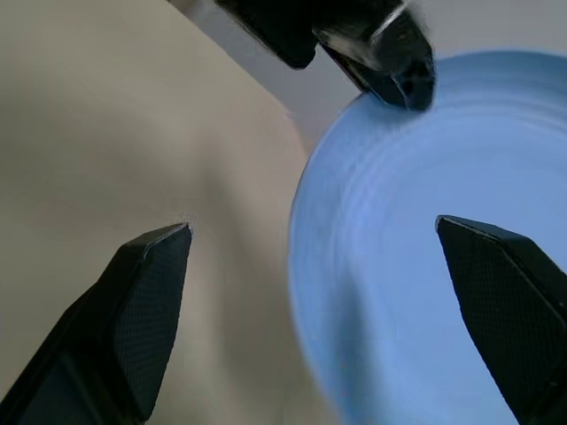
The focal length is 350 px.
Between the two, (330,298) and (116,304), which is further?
(330,298)

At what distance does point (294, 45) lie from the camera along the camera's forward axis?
143 millimetres

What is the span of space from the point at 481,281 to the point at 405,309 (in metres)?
0.052

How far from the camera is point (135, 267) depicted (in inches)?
2.72

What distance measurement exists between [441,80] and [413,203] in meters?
0.055

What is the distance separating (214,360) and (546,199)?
0.718 feet

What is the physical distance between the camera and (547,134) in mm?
158

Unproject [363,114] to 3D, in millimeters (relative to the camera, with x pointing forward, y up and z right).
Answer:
(161, 45, 39)

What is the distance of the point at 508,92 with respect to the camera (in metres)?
0.156

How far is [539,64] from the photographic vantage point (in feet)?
0.491

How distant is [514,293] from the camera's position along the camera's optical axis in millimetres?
70

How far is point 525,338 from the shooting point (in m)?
0.067

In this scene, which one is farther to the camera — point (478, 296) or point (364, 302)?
point (364, 302)

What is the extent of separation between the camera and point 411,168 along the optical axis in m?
0.159

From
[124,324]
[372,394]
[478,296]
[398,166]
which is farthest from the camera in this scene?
[398,166]

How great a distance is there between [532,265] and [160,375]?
80 millimetres

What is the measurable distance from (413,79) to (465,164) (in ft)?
0.147

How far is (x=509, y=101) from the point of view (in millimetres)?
157

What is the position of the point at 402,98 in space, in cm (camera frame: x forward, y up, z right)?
(15.8, 5.1, 5.6)

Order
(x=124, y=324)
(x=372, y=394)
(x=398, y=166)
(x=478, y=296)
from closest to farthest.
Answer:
(x=124, y=324) → (x=478, y=296) → (x=372, y=394) → (x=398, y=166)

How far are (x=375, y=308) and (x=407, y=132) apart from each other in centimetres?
8.2

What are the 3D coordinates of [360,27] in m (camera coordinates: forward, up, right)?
(0.114, 0.060, 0.027)

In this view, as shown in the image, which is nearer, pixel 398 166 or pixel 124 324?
pixel 124 324
